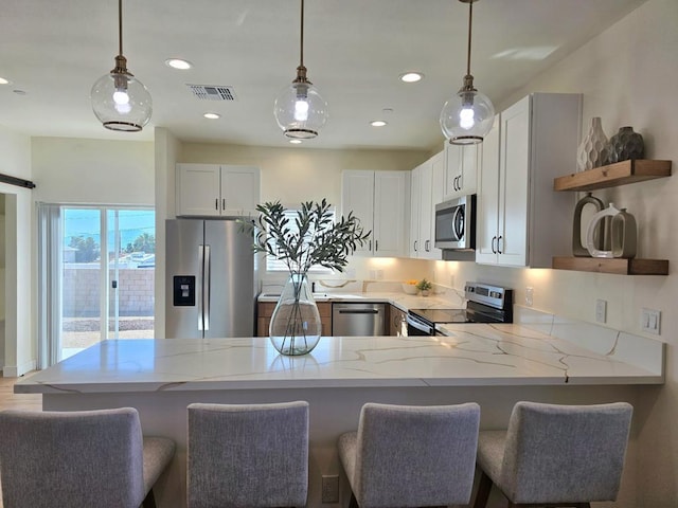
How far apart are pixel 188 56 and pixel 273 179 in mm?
2414

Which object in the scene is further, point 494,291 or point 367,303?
point 367,303

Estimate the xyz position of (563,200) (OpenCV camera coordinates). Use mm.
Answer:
(1231, -294, 2350)

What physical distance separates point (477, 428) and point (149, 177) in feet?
15.1

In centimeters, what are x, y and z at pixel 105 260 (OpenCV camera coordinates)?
(-272, 8, 498)

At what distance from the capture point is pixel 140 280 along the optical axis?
5051mm

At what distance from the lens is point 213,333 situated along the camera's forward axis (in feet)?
13.6

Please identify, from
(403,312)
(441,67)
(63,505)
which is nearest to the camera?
(63,505)

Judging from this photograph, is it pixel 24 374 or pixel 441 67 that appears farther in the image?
pixel 24 374

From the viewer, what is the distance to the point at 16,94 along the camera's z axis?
10.9ft

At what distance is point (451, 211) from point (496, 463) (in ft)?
6.84

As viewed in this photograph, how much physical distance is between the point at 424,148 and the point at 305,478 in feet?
13.6

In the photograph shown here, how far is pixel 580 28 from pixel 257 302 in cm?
344

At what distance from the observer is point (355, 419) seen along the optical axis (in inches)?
73.5

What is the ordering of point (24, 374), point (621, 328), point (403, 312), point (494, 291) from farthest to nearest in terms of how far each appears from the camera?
point (24, 374)
point (403, 312)
point (494, 291)
point (621, 328)

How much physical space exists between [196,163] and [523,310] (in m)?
3.63

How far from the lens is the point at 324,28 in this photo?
223 cm

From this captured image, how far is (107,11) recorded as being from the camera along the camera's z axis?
2.07m

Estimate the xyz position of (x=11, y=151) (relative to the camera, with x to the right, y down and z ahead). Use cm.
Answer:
(-338, -105, 441)

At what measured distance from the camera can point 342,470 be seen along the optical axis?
1.89 m

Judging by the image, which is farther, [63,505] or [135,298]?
[135,298]

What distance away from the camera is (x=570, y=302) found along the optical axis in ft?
8.05

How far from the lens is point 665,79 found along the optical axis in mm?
1840
